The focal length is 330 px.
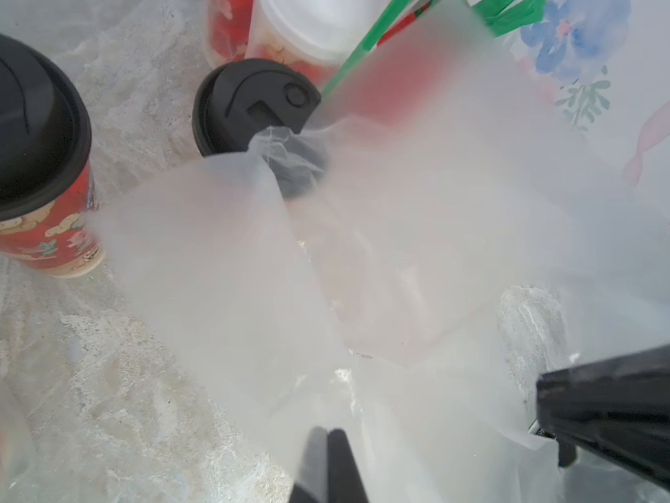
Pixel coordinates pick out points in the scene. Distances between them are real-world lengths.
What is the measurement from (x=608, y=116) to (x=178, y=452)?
712mm

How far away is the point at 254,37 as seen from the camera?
284mm

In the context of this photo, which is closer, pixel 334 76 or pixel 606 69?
pixel 334 76

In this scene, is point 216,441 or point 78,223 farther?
point 216,441

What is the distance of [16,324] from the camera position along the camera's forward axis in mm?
259

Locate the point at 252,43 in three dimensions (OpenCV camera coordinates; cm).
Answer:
(-7.2, -17.0, 29.1)

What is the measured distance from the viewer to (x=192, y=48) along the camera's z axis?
382 millimetres

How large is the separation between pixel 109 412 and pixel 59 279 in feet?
0.366

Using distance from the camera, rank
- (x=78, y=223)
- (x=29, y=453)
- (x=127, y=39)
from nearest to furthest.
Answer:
1. (x=78, y=223)
2. (x=29, y=453)
3. (x=127, y=39)

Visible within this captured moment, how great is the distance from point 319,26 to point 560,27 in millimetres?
516

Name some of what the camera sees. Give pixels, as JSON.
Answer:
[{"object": "plastic carrier bag", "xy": [405, 268]}]

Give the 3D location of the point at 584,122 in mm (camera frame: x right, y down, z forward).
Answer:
(413, -200, 555)

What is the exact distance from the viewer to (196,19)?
1.288 feet

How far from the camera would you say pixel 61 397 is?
260 mm

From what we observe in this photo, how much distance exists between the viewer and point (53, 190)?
0.151 m

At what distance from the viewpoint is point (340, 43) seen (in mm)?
241

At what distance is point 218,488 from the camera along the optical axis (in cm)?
28.8

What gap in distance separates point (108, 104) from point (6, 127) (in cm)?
23.0
